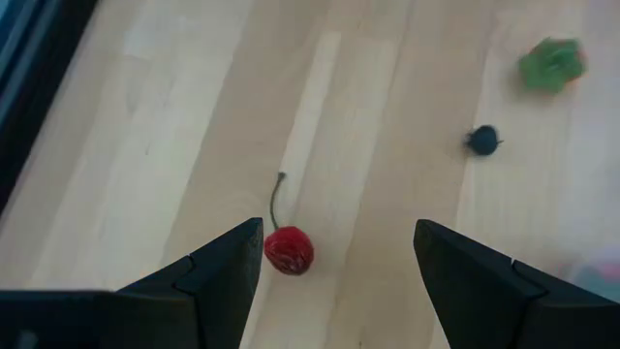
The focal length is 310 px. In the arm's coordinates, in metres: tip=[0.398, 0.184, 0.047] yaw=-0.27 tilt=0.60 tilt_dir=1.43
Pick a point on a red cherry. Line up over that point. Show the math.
Red cherry: at (289, 249)
Going straight down, the gripper lands at: (342, 239)
Offset right in the picture ≈ -0.024 m
Offset up in the picture ≈ -0.004 m
Picture right, in the arm's axes = (cos(yaw), sin(yaw)) = (cos(-0.27), sin(-0.27)) = (0.964, -0.267)
Picture up, in the arm's axes = (-sin(yaw), cos(yaw)) = (0.267, 0.964)
Move = offset right · picture right + offset up · picture up = -0.024 · (0.964, -0.267) + (-0.004) · (0.267, 0.964) = (-0.024, 0.003) m
Target = tip + move = (0.398, 0.184) + (-0.024, 0.003) = (0.374, 0.187) m
Distance to move = √((-0.024)² + 0.003²) = 0.024 m
Already lined up (within 0.02 m)? 0.024 ≥ 0.02, so no
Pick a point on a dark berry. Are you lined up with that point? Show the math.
Dark berry: at (483, 139)
Going straight down, the gripper lands at: (342, 239)
Offset right in the picture ≈ 0.072 m
Offset up in the picture ≈ 0.048 m
Picture right, in the arm's axes = (cos(yaw), sin(yaw)) = (cos(-0.27), sin(-0.27)) = (0.964, -0.267)
Picture up, in the arm's axes = (-sin(yaw), cos(yaw)) = (0.267, 0.964)
Move = offset right · picture right + offset up · picture up = 0.072 · (0.964, -0.267) + 0.048 · (0.267, 0.964) = (0.082, 0.027) m
Target = tip + move = (0.398, 0.184) + (0.082, 0.027) = (0.480, 0.211) m
Distance to move = √(0.082² + 0.027²) = 0.086 m
Lined up (within 0.02 m)? 0.086 ≥ 0.02, so no
